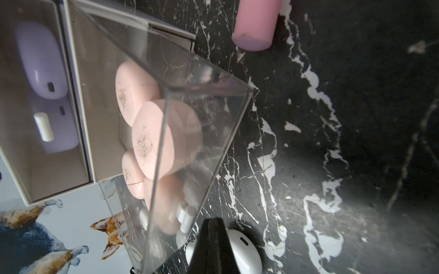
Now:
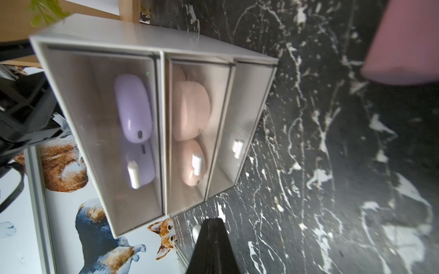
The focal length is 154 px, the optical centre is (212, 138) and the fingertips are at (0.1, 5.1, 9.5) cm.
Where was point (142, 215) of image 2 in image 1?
[64, 179]
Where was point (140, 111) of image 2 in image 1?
[49, 61]
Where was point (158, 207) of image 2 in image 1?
[85, 175]
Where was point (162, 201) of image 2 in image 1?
[88, 166]
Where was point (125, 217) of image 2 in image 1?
[41, 180]
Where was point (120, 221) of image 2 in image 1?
[34, 182]
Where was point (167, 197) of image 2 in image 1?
[93, 160]
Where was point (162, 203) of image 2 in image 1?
[88, 169]
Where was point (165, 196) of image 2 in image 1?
[90, 159]
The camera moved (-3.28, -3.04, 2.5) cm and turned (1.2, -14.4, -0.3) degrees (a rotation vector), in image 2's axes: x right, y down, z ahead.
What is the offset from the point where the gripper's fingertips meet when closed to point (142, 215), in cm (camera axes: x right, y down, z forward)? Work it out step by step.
Match in image 1: (64, 179)
Lens distortion: small, but non-square pixels can throw off triangulation
Depth ≈ 14.8 cm
Right of the camera ≈ -6.7 cm
Down from the camera ≈ 6.9 cm
Offset = (right, down, depth) - fingertips = (-6.7, 6.9, 14.8) - (0.1, 5.1, 9.5) = (-6.8, 1.8, 5.3) cm
Between the fingers? no
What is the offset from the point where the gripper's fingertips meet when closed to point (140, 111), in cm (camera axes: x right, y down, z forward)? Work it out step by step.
Match in image 1: (49, 61)
Lens distortion: small
Corrected for the turn = (49, 61) rotated by (-1.2, 14.4, 0.3) degrees = (116, 78)
Disparity in y = 78 - 111 = -33 px
Pixels from centre = 78 - 138 = -60 px
Depth = (focal length * move down - pixels from centre * move ahead) / disparity = (154 * (-3.04) - (-60) * 2.5) / (-33) = (-468.16 - (-150)) / (-33) = -318.16 / (-33) = 9.6 cm
Right of the camera = (x - centre x) * depth / focal length = (140 - 212) * 9.6 / 154 = -4.5 cm
Down from the camera = (y - centre y) * depth / focal length = (111 - 138) * 9.6 / 154 = -1.7 cm
Offset = (right, down, depth) - fingertips = (-4.5, -1.7, 9.6) - (0.1, 5.1, 9.5) = (-4.6, -6.8, 0.1) cm
Between the fingers? no
